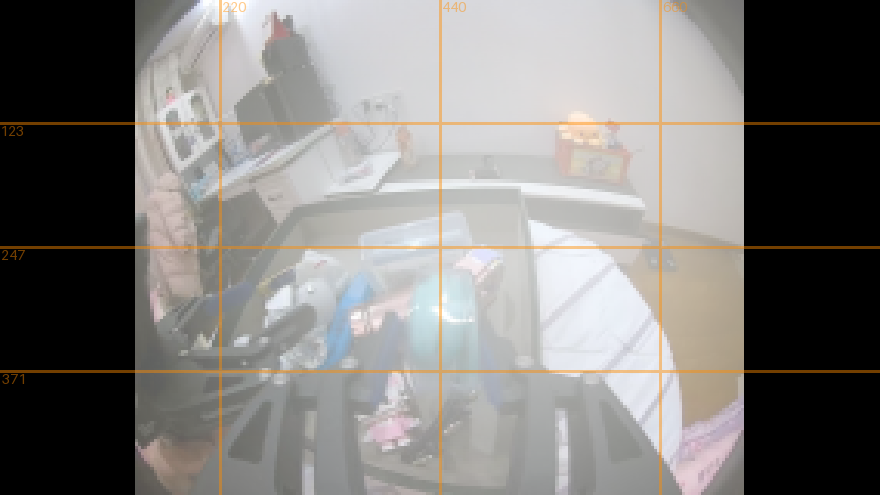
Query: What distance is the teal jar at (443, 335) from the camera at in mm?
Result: 95
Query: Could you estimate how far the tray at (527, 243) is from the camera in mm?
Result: 167
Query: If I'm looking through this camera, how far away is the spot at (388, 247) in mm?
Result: 176
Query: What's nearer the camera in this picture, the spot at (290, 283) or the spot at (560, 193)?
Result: spot at (290, 283)
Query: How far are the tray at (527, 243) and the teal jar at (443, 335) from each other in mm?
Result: 107
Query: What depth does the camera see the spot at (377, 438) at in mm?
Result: 114
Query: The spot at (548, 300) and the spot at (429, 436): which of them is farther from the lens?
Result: spot at (548, 300)
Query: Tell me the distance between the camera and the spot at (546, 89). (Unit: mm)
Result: 745
